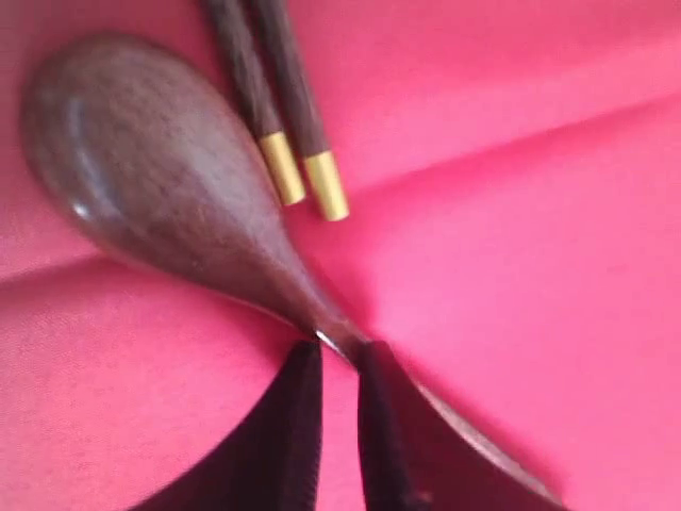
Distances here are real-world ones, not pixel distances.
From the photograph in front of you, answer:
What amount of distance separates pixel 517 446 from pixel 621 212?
7.1cm

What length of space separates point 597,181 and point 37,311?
135 millimetres

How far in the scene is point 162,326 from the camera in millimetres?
113

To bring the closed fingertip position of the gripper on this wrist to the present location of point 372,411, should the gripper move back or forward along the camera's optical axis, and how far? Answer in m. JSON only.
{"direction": "back", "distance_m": 0.025}

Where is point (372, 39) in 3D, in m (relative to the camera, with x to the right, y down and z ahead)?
(0.008, -0.043, 0.117)

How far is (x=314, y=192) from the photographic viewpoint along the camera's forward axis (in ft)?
0.39

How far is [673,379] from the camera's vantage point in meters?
0.16

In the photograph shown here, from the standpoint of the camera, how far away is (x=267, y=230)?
0.343ft

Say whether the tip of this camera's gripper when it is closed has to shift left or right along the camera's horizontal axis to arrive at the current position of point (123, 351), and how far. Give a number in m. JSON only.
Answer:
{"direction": "left", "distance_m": 0.048}

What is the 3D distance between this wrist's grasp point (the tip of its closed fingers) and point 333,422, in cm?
1.4

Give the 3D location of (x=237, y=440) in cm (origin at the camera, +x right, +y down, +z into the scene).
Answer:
(-1.5, 3.0, 7.7)

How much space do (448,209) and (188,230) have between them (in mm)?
64

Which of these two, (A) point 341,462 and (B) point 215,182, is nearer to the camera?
(B) point 215,182

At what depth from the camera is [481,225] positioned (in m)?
0.13

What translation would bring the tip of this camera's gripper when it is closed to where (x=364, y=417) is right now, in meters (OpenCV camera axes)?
(0.004, 0.003, -0.014)

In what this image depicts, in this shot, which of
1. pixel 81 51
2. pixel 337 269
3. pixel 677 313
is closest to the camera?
pixel 81 51

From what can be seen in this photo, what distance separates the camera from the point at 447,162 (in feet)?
0.42

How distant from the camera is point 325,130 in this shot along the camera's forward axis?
0.12 meters

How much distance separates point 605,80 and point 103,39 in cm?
11.6

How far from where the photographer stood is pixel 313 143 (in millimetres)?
114

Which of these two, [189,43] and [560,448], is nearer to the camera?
[189,43]

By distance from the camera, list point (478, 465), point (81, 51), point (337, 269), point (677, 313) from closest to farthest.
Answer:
point (478, 465)
point (81, 51)
point (337, 269)
point (677, 313)

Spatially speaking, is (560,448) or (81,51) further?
(560,448)

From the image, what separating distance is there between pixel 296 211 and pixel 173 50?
4.2 cm

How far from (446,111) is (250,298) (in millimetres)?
63

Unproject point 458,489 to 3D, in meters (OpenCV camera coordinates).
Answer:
(0.015, 0.031, 0.065)

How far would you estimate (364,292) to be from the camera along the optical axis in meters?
0.13
